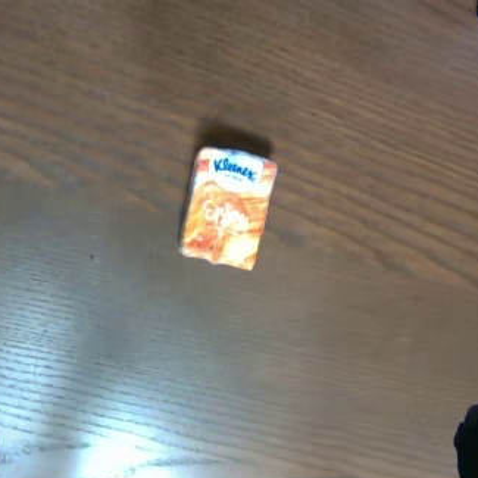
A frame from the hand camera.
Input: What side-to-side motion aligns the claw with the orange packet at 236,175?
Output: right 9 mm
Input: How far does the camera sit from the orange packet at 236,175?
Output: about 311 mm
